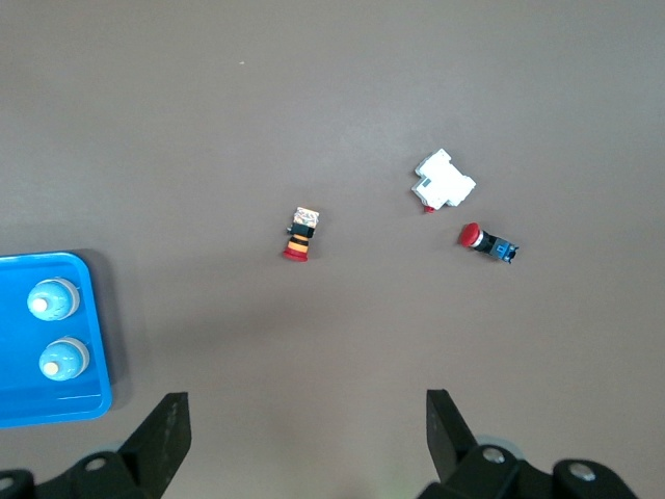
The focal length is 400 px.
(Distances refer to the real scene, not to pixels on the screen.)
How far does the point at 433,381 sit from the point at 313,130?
440mm

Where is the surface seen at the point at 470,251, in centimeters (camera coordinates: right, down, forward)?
(20.9, 0.0, 62.2)

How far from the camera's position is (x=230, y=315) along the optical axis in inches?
24.78

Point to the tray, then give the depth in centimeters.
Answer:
(21, 401), 63.9 centimeters

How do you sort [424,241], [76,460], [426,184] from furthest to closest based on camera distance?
[76,460]
[424,241]
[426,184]

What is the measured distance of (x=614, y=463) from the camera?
0.69 metres

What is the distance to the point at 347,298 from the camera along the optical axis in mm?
630

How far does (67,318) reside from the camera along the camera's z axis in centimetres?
62.1

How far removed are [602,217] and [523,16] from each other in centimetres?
32.3

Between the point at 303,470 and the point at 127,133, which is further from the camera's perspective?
the point at 303,470

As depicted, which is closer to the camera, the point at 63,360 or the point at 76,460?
the point at 63,360

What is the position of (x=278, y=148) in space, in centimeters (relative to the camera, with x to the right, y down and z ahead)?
(-8.2, -15.1, 59.0)

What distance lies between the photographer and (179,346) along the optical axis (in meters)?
0.64

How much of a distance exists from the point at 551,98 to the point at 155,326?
69.4cm

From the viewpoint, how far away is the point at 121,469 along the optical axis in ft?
0.33

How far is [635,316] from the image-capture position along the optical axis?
64.7 cm

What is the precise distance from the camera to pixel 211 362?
0.64m

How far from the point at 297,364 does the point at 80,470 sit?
559 millimetres
